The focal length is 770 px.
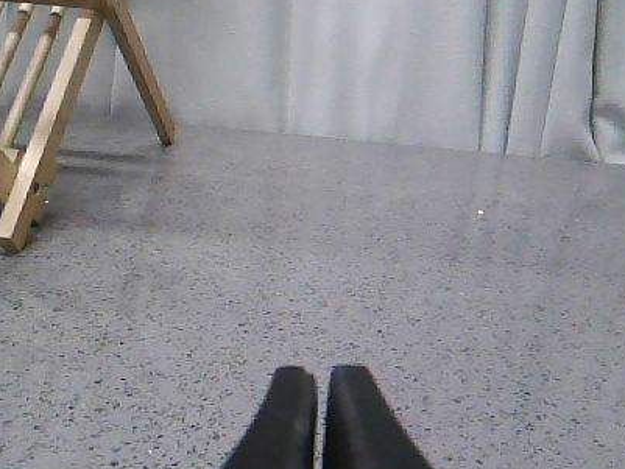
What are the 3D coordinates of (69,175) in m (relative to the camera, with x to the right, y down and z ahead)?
(-0.186, -0.046, 0.591)

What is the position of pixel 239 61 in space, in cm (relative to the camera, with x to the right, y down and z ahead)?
(-7.2, -17.1, 75.5)

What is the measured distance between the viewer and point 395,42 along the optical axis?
733mm

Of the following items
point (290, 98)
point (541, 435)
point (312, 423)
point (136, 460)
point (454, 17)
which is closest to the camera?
point (312, 423)

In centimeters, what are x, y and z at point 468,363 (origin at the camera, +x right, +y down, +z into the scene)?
(7.2, 5.9, 35.6)

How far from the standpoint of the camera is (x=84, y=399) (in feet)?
1.018

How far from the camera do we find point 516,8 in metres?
0.713

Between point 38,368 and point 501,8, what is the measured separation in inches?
22.15

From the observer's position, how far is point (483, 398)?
0.330 meters

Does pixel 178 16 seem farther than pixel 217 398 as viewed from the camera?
Yes

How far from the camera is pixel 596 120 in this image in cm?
74.8

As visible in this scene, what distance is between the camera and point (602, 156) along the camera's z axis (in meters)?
0.757

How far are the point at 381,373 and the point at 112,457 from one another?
0.122 metres

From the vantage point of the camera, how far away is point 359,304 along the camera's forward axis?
408 millimetres

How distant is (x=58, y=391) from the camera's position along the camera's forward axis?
0.315m

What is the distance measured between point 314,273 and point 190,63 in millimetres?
384

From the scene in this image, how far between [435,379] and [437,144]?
45.3cm

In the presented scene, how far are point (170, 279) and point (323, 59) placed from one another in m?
0.395

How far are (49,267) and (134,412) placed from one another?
15.4 cm

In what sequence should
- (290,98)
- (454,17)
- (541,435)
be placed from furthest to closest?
(290,98), (454,17), (541,435)

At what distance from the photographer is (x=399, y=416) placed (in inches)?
12.30

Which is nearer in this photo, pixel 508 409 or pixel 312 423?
pixel 312 423

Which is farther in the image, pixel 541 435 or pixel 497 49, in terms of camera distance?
pixel 497 49
